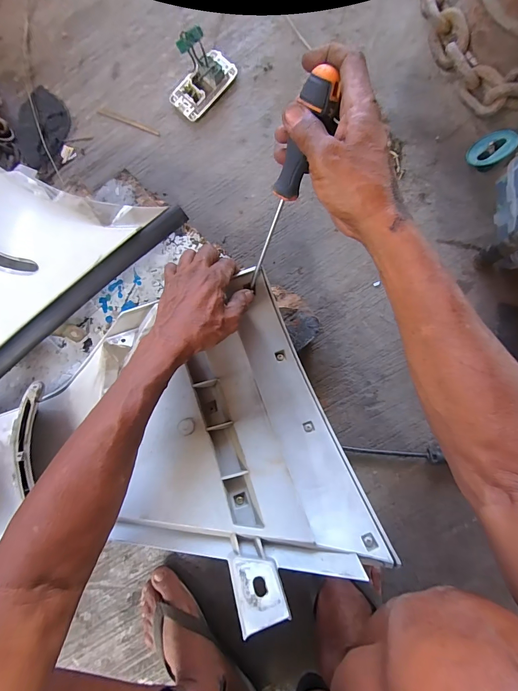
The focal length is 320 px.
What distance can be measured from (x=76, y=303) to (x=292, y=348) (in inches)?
12.05

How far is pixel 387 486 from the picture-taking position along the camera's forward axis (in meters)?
0.490

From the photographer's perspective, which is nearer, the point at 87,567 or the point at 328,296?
the point at 87,567

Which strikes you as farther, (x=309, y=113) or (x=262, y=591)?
(x=262, y=591)

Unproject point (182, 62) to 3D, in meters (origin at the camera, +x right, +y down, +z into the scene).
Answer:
(-0.128, -0.476, 0.541)

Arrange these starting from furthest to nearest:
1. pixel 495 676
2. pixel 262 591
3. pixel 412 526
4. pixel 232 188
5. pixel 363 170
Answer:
pixel 232 188
pixel 412 526
pixel 262 591
pixel 363 170
pixel 495 676

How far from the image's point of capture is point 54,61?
575 mm

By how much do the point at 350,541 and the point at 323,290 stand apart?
0.339 m

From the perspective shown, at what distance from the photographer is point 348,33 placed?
1.663 ft

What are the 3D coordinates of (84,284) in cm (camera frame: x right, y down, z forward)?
(-24.0, -8.4, 44.3)

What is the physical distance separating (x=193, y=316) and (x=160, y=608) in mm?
459

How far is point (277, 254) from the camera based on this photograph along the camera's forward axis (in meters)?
0.525

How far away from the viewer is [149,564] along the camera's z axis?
529 mm

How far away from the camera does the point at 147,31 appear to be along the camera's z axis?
0.556 m

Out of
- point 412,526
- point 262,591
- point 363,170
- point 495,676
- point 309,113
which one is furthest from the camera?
point 412,526

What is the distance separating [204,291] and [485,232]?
417 millimetres

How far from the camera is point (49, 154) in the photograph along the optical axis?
22.47 inches

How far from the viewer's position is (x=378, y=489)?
1.608ft

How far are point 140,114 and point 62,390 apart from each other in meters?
0.478

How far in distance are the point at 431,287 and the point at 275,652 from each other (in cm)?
58.6

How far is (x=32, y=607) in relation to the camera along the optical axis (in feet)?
0.760

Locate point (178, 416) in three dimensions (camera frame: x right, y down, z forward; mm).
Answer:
(-103, 91, 411)

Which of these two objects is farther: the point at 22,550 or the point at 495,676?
the point at 22,550
